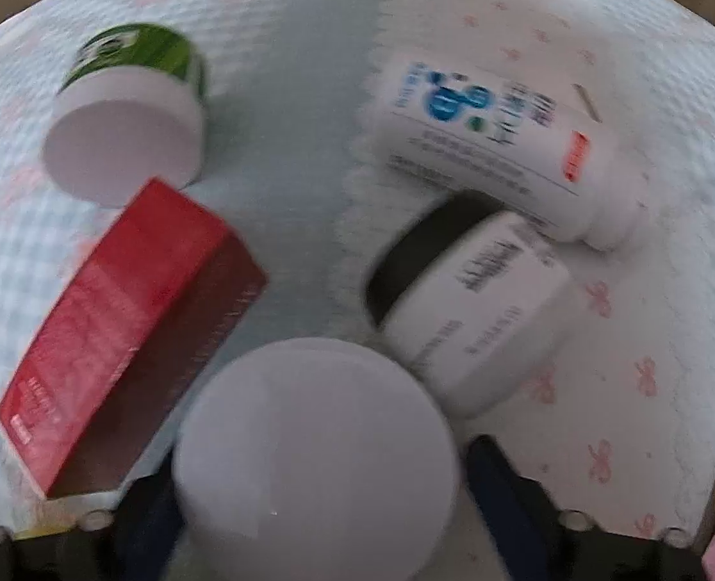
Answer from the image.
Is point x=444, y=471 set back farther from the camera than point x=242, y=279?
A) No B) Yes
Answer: A) No
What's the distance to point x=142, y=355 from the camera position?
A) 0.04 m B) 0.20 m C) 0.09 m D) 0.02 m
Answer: C) 0.09 m
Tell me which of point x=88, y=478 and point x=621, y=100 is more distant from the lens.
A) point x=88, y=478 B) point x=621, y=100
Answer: B) point x=621, y=100
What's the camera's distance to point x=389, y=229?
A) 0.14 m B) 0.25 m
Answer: A) 0.14 m
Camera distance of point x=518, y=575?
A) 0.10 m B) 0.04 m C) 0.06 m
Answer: C) 0.06 m
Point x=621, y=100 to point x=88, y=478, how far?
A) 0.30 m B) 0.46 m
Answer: A) 0.30 m
